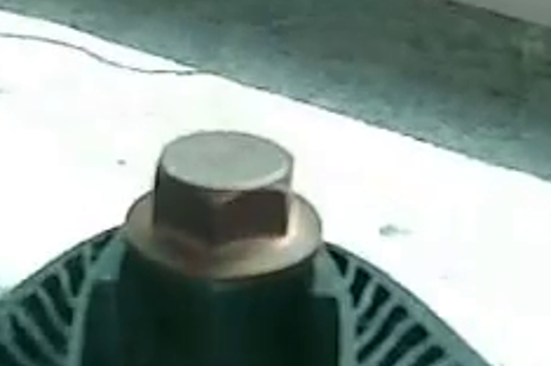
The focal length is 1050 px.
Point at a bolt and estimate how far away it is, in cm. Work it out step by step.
Position in the image: (221, 188)
Edge pixels: (153, 188), (289, 188)
Size in pixels = 289 − 153 = 136 px
True size ≈ 1.5 cm
Depth = focal length × true size ÷ size in pixels = 1050 × 1.5 ÷ 136 = 11.6 cm
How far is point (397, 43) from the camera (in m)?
0.455
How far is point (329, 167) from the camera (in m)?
0.373
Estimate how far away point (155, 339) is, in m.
0.115
